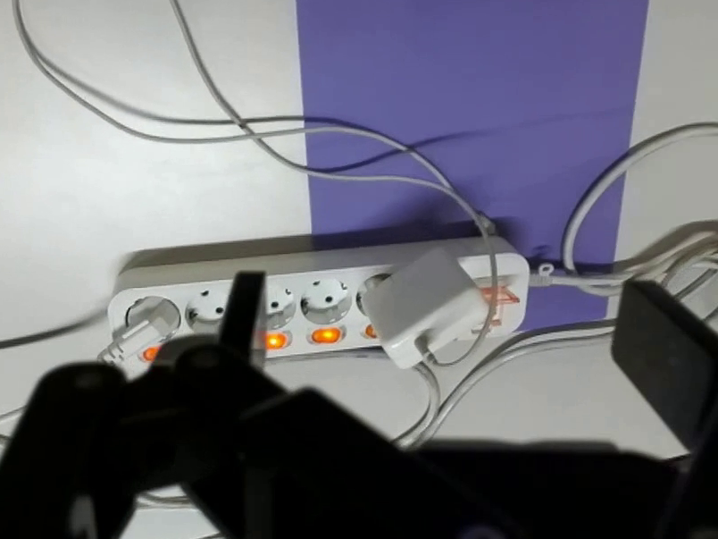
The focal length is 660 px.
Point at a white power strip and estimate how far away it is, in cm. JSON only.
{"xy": [321, 280], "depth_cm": 49.1}
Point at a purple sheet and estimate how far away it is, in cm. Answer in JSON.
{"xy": [471, 25], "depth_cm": 47.1}
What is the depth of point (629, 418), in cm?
64.6
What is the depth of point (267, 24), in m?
0.45
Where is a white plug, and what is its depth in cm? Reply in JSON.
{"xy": [428, 307], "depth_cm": 42.4}
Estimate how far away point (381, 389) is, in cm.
58.0
